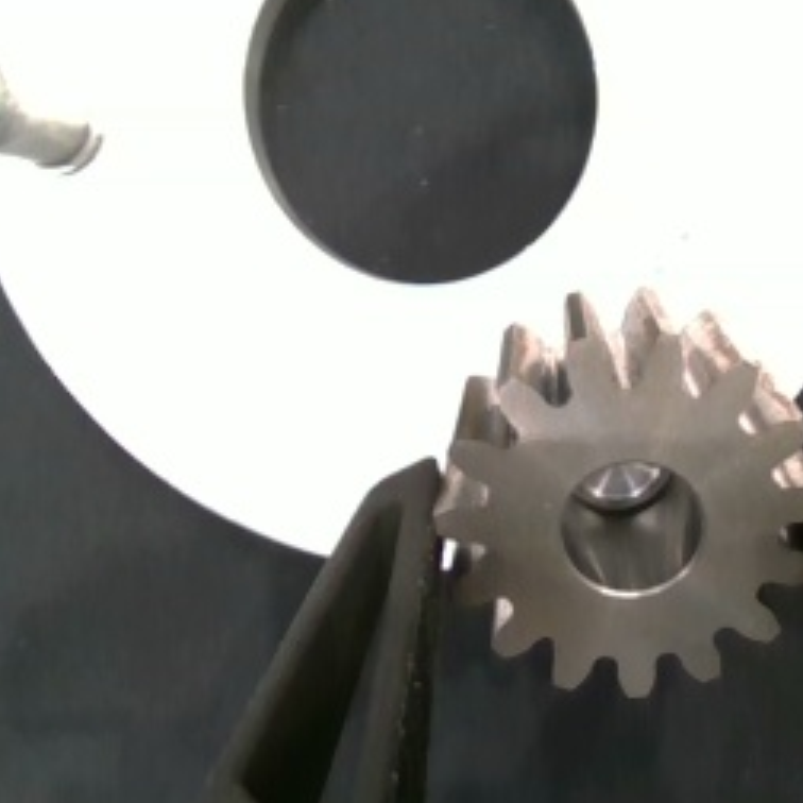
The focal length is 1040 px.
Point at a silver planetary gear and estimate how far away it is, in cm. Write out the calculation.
Position in the image: (673, 533)
Endpoints: (592, 671), (678, 328)
Size in pixels = √((678 − 592)² + (671 − 328)²) = 354 px
True size ≈ 3.8 cm
Depth = focal length × true size / size in pixels = 1040 × 3.8 / 354 = 11.2 cm
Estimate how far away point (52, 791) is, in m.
0.189
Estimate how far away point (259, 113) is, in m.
0.155
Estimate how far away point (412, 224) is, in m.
0.158
